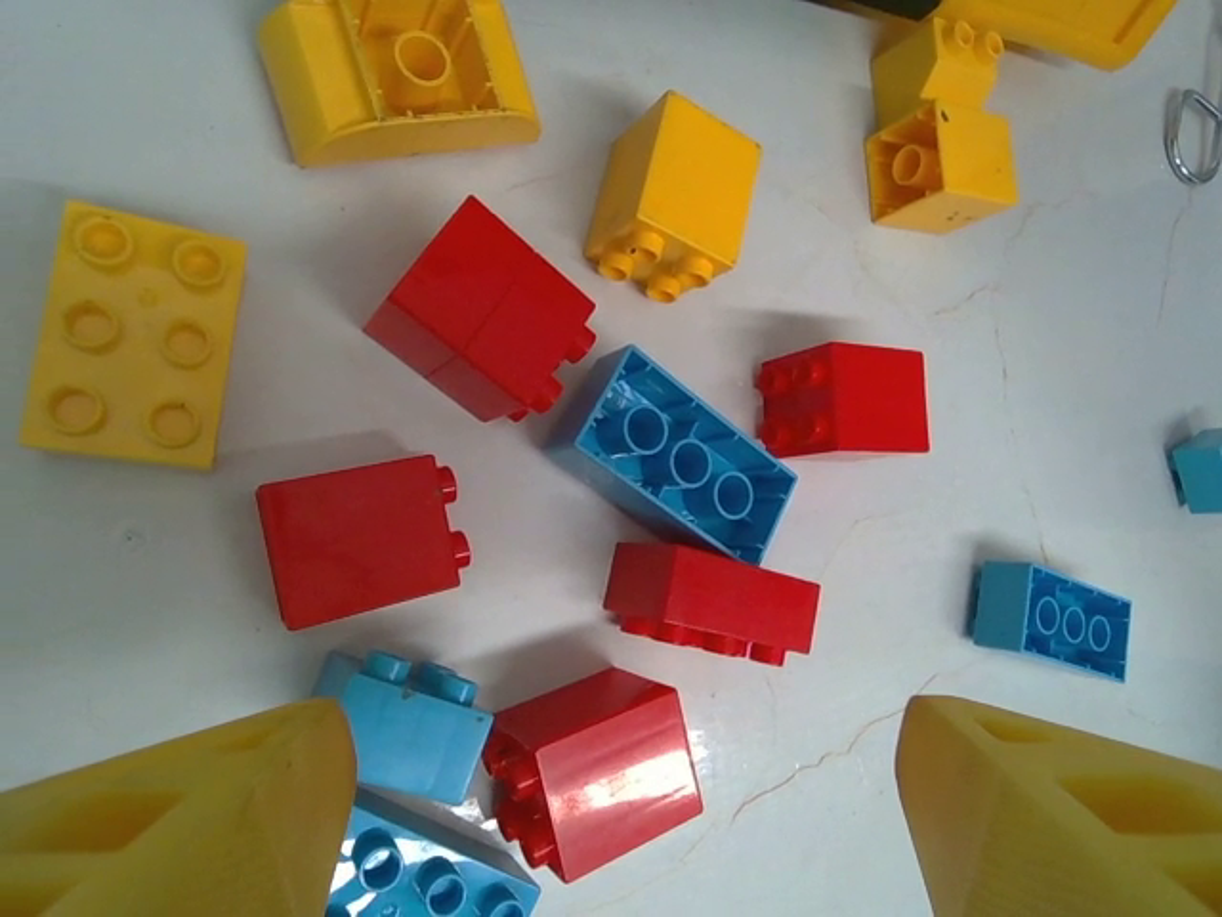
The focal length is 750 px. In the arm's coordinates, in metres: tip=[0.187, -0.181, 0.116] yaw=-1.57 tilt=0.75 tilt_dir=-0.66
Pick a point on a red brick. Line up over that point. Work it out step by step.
Red brick: pixel (596, 765)
Where the gripper would land: (426, 654)
Gap right in the image: about 0.033 m
Gap up in the image: about -0.025 m
Image right, in the arm's axes = (cos(yaw), sin(yaw)) = (cos(-1.57), sin(-1.57)) = (0.001, -1.000)
Image up, in the arm's axes = (-sin(yaw), cos(yaw)) = (1.000, 0.001)
Move = gap right * image right + gap up * image up = 0.033 * (0.001, -1.000) + (-0.025) * (1.000, 0.001) = (-0.025, -0.033) m
Target = tip + move = (0.187, -0.181) + (-0.025, -0.033) = (0.162, -0.214) m
Distance to move = sqrt((-0.025)^2 + (-0.033)^2) = 0.041 m
Lined up already (within 0.02 m)? 0.041 >= 0.02, so no
